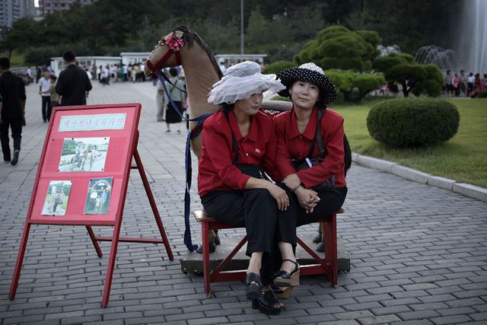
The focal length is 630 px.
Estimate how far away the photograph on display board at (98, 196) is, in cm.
501.6
